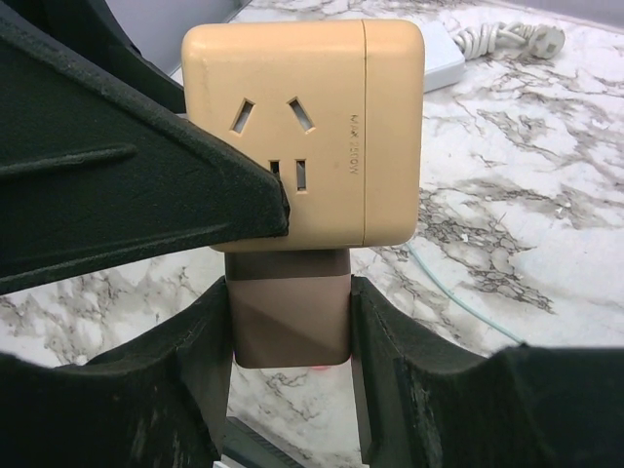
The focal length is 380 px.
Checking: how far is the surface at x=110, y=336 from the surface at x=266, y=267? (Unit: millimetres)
~336 millimetres.
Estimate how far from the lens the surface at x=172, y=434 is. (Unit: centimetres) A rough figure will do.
~7 centimetres.
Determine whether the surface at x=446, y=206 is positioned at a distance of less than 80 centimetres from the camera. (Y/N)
Y.
